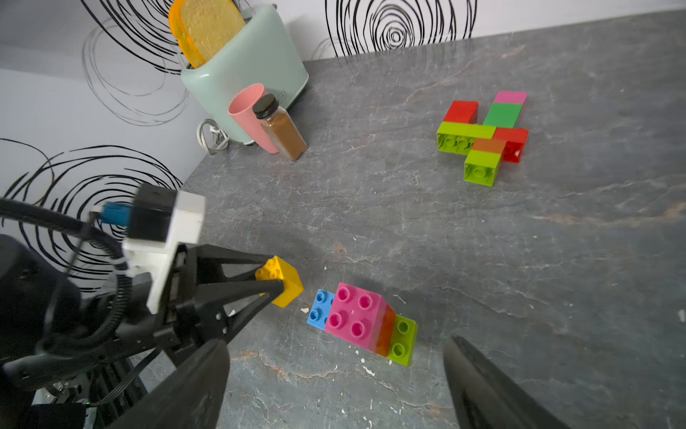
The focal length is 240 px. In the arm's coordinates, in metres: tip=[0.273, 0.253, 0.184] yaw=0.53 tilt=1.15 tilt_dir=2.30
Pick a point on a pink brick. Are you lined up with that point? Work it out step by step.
Pink brick: pixel (354, 315)
Where the gripper would land if it went straight down: (411, 382)
Offset right in the image ≈ -0.012 m
Offset up in the image ≈ 0.027 m
Image right, in the arm's axes = (cos(yaw), sin(yaw)) = (cos(0.53), sin(0.53)) = (0.863, 0.506)
Image up, in the arm's axes = (-sin(yaw), cos(yaw)) = (-0.506, 0.863)
Move = offset right × image right + offset up × image up = -0.012 × (0.863, 0.506) + 0.027 × (-0.506, 0.863) = (-0.024, 0.017) m
Target = tip + move = (0.273, 0.253) + (-0.024, 0.017) = (0.249, 0.270) m
Length of the move = √((-0.024)² + 0.017²) = 0.029 m
Lined up (within 0.02 m)? 0.029 ≥ 0.02, so no
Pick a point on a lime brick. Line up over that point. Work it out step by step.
Lime brick: pixel (402, 338)
Where the gripper would land if it went straight down: (411, 382)
Offset right in the image ≈ 0.007 m (measured parallel to the ground, though from here the point appears left of the landing spot)
Offset up in the image ≈ 0.024 m
Image right, in the arm's axes = (cos(yaw), sin(yaw)) = (cos(0.53), sin(0.53)) = (0.863, 0.506)
Image up, in the arm's axes = (-sin(yaw), cos(yaw)) = (-0.506, 0.863)
Move = offset right × image right + offset up × image up = 0.007 × (0.863, 0.506) + 0.024 × (-0.506, 0.863) = (-0.006, 0.024) m
Target = tip + move = (0.273, 0.253) + (-0.006, 0.024) = (0.267, 0.277) m
Length of the move = √((-0.006)² + 0.024²) = 0.025 m
Lined up to begin with (within 0.02 m)? 0.025 ≥ 0.02, so no
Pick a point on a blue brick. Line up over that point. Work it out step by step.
Blue brick: pixel (320, 309)
Where the gripper would land if it went straight down: (411, 382)
Offset right in the image ≈ -0.066 m
Offset up in the image ≈ 0.051 m
Image right, in the arm's axes = (cos(yaw), sin(yaw)) = (cos(0.53), sin(0.53)) = (0.863, 0.506)
Image up, in the arm's axes = (-sin(yaw), cos(yaw)) = (-0.506, 0.863)
Move = offset right × image right + offset up × image up = -0.066 × (0.863, 0.506) + 0.051 × (-0.506, 0.863) = (-0.083, 0.011) m
Target = tip + move = (0.273, 0.253) + (-0.083, 0.011) = (0.190, 0.264) m
Length of the move = √((-0.083)² + 0.011²) = 0.084 m
Lined up to begin with (within 0.02 m)? 0.084 ≥ 0.02, so no
